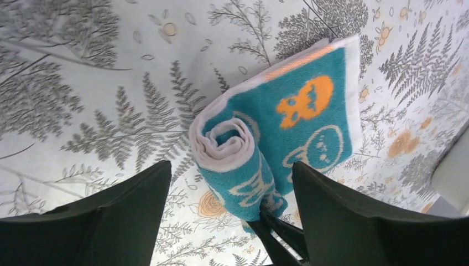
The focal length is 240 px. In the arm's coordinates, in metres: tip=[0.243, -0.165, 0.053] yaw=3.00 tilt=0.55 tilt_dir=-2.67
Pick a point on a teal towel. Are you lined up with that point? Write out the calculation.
Teal towel: at (282, 120)
Going straight down, the gripper lands at: (224, 157)
Offset right in the picture ≈ 0.062 m
Offset up in the picture ≈ 0.002 m
Picture right, in the arm's axes = (cos(yaw), sin(yaw)) = (cos(3.00), sin(3.00)) = (-0.990, 0.141)
Picture up, in the arm's axes = (-sin(yaw), cos(yaw)) = (-0.141, -0.990)
Move = offset right × picture right + offset up × picture up = 0.062 × (-0.990, 0.141) + 0.002 × (-0.141, -0.990) = (-0.062, 0.007) m
Goal = tip + move = (0.243, -0.165) + (-0.062, 0.007) = (0.181, -0.158) m
Length of the move = √((-0.062)² + 0.007²) = 0.062 m
Lined up (within 0.02 m)? 0.062 ≥ 0.02, so no
